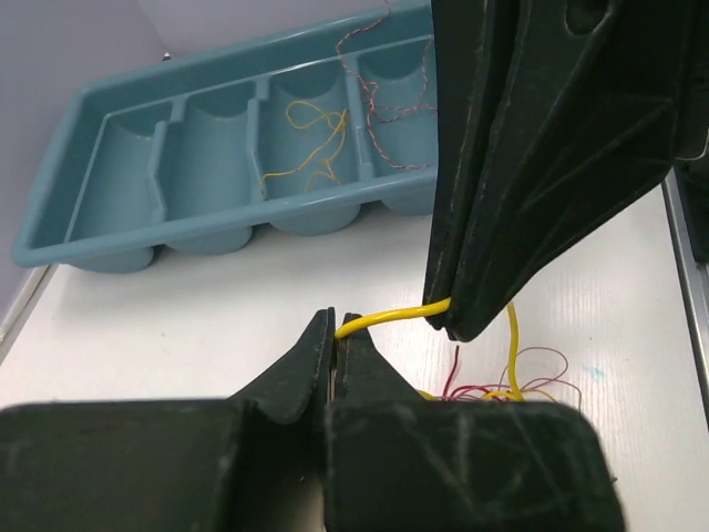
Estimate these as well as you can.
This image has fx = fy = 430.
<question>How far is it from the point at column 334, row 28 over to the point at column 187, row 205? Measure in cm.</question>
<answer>28.8</answer>
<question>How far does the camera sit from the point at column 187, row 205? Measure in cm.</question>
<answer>52.0</answer>
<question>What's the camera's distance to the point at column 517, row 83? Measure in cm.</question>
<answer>9.2</answer>
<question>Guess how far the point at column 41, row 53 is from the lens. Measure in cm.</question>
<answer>56.2</answer>
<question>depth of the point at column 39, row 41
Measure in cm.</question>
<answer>55.7</answer>
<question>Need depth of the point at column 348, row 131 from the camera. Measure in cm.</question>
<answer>53.5</answer>
